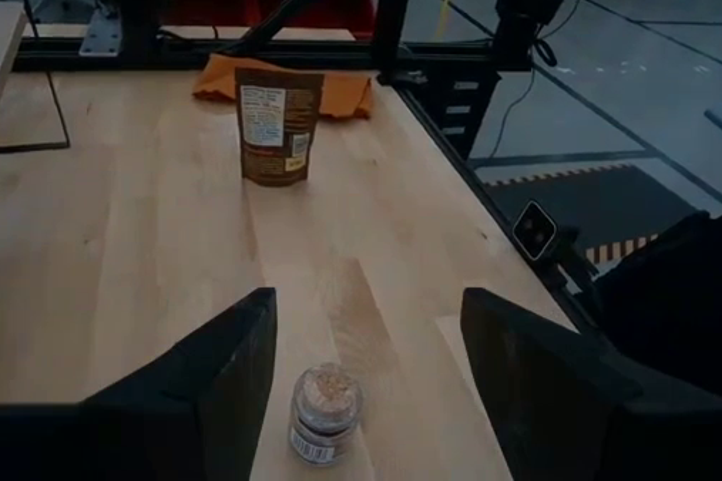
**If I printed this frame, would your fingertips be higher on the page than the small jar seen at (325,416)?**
Yes.

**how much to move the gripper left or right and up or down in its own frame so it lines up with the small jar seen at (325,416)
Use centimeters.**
It's 1.3 cm left and 12.6 cm down in the gripper's frame.

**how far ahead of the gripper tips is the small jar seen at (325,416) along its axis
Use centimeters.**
10.4 cm more.

